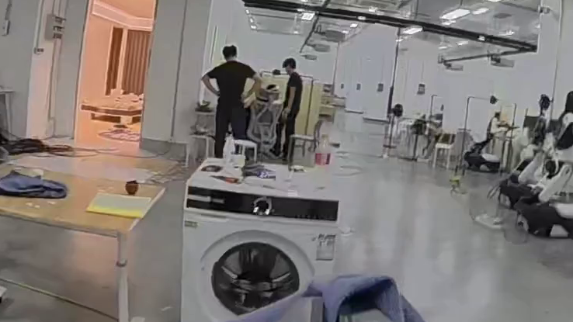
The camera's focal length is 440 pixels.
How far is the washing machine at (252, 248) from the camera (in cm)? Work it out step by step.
Real span ≈ 59.3 cm
Endpoints: (183, 247), (336, 250)
Span in pixels = √((336 − 183)² + (250 − 247)²) = 153 px
Depth = focal length × real span / span in pixels = 440 × 59.3 / 153 = 170.5 cm
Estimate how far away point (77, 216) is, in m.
1.330
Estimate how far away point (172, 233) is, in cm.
345.9
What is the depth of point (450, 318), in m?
2.455
